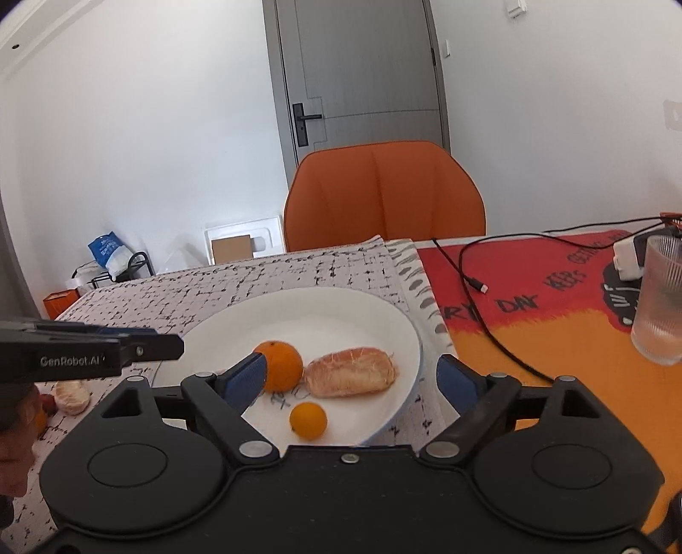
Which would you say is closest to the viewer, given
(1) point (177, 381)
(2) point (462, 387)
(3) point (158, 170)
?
(2) point (462, 387)

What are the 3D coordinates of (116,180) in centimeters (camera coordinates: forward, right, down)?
(155.6, -149.6, -64.4)

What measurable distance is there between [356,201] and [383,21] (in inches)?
51.30

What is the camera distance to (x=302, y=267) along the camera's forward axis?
1.499 feet

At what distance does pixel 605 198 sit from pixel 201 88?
1863 millimetres

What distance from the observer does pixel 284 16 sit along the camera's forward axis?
4.033ft

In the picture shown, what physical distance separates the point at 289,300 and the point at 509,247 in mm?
347

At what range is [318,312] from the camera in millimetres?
299

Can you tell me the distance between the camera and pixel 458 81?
48.80 inches

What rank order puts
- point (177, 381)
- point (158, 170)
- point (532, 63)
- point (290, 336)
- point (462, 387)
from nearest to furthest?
point (462, 387), point (177, 381), point (290, 336), point (532, 63), point (158, 170)

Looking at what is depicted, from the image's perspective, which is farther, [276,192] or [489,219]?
[276,192]

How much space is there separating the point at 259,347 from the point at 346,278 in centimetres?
19.1

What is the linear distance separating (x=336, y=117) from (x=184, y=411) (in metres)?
1.677

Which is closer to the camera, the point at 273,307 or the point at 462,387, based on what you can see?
the point at 462,387

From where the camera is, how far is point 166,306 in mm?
402

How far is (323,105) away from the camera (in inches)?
57.86

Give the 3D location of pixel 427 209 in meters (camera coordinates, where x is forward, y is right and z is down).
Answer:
(0.764, 0.192, -0.181)

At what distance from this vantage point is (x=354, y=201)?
2.474ft

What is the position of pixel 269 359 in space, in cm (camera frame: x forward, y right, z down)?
(22.4, -5.9, 5.7)

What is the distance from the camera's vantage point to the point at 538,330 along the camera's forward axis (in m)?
0.270

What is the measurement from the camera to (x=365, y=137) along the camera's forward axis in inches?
60.99

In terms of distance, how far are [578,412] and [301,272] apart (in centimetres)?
39.4

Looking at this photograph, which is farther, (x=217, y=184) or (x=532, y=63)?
(x=217, y=184)
